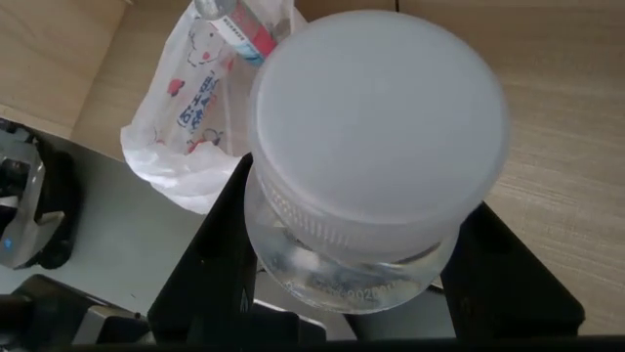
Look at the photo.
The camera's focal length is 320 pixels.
Input: The point at (227, 156) or the point at (67, 16), which one's closer?
Output: the point at (227, 156)
Input: The point at (576, 142) or the point at (91, 159), which one's closer?
Output: the point at (576, 142)
Input: The point at (596, 286) or the point at (63, 71), which one's closer?
Output: the point at (596, 286)
